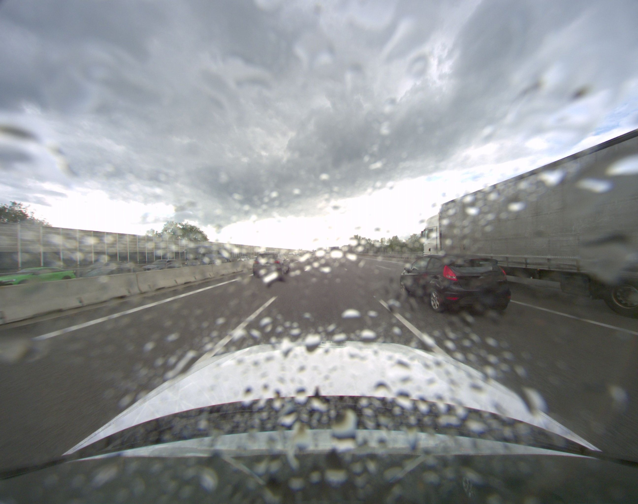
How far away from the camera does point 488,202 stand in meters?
9.45

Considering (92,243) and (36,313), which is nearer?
(36,313)

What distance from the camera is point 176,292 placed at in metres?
9.63

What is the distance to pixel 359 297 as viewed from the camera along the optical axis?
7824 millimetres

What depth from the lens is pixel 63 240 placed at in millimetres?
30521

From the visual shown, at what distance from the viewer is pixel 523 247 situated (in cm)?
782

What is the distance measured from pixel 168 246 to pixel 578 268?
2349 inches

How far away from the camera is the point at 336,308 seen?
6.44 metres

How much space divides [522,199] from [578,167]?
1.79 metres

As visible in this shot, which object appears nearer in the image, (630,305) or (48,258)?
(630,305)

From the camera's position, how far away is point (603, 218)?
5.56m

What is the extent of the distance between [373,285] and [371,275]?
4.71 m

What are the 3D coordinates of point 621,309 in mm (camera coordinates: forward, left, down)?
(5617, -7013, 1375)

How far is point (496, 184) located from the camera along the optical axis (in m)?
8.94

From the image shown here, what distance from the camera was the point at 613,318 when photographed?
4.96 m

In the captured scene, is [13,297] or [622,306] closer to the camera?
[13,297]

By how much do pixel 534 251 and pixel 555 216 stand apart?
119 centimetres

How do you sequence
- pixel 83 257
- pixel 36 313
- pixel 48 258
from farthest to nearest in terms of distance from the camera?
pixel 83 257, pixel 48 258, pixel 36 313

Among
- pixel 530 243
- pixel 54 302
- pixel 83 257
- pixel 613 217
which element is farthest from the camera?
pixel 83 257

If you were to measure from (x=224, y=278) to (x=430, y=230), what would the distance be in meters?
13.2

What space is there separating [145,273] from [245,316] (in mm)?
6535

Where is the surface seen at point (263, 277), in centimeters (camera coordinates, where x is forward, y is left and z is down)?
(1513, 381, 168)

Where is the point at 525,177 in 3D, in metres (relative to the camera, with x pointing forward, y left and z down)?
(7.71, -6.53, -2.32)
